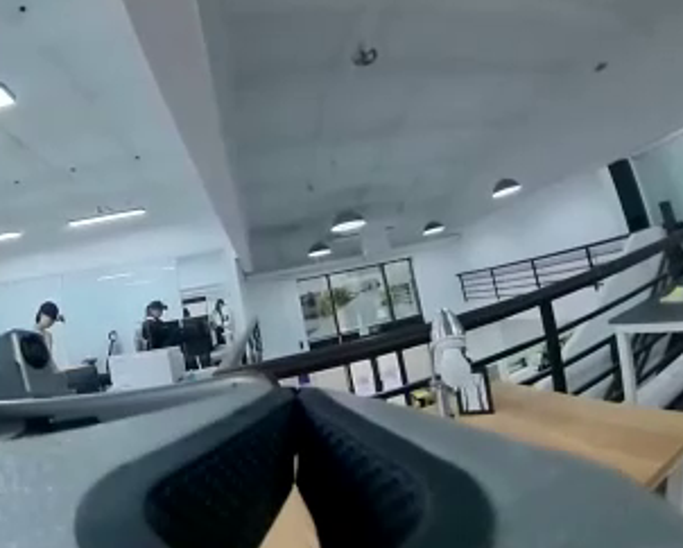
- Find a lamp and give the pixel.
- (448,365)
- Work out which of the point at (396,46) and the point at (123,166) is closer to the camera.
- The point at (396,46).
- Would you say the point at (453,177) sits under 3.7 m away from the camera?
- Nope.
